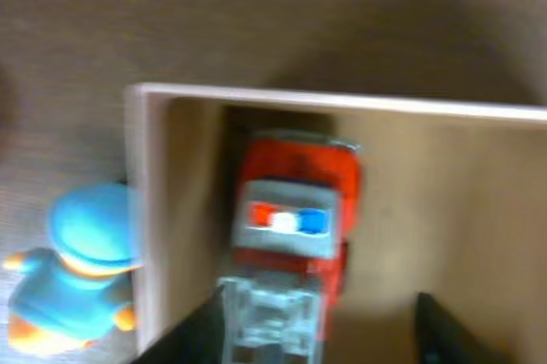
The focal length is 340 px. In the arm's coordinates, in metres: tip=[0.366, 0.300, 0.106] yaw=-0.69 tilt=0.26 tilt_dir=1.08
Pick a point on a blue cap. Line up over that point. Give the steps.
Blue cap: at (88, 217)
Going straight down, the gripper lands at: (315, 259)
Offset right in the image ≈ -0.114 m
Offset up in the image ≈ 0.007 m
Image right, in the arm's axes = (cos(yaw), sin(yaw)) = (cos(-0.69), sin(-0.69)) = (0.771, -0.637)
Image up, in the arm's axes = (-sin(yaw), cos(yaw)) = (0.637, 0.771)
Move = offset right × image right + offset up × image up = -0.114 × (0.771, -0.637) + 0.007 × (0.637, 0.771) = (-0.083, 0.078) m
Goal = tip + move = (0.366, 0.300) + (-0.083, 0.078) = (0.283, 0.378) m
Distance to move = √((-0.083)² + 0.078²) = 0.114 m
Lined up already (within 0.02 m)? 0.114 ≥ 0.02, so no
